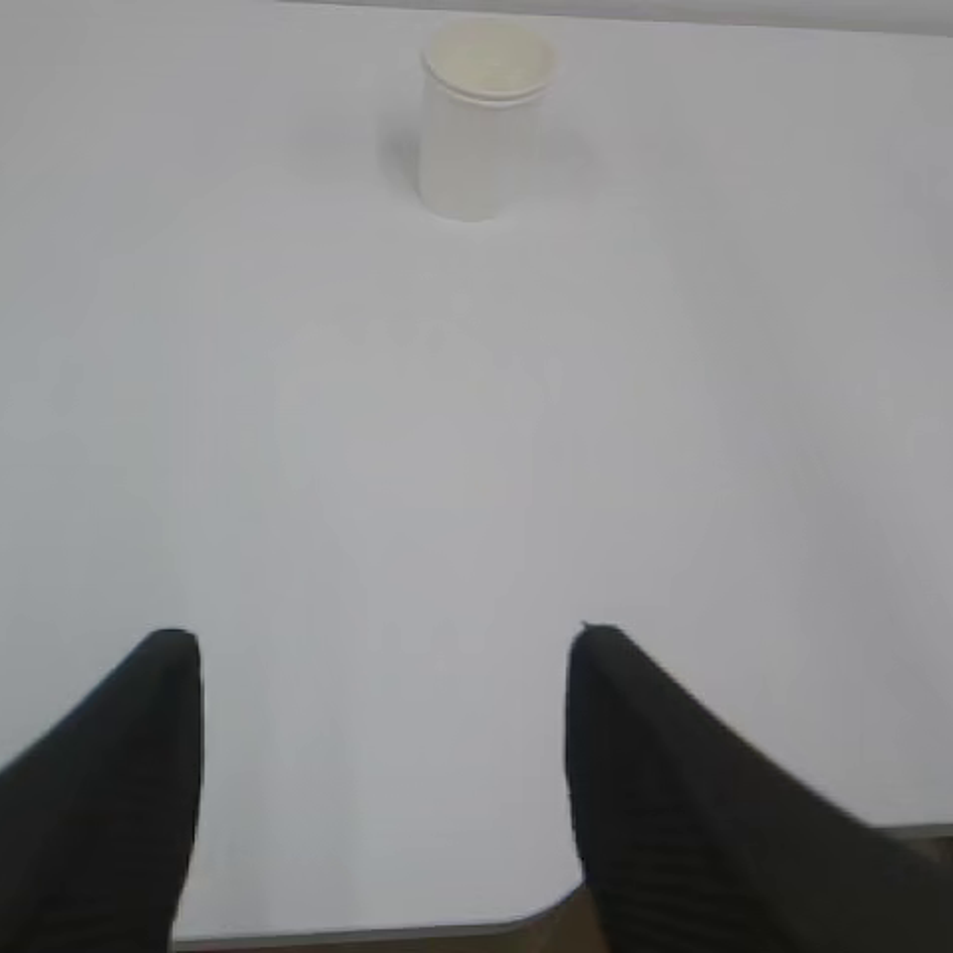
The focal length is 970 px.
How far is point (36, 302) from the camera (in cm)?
48.1
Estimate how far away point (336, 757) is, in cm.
35.5
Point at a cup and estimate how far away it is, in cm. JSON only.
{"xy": [489, 68], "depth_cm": 50.4}
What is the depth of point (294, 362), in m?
0.47
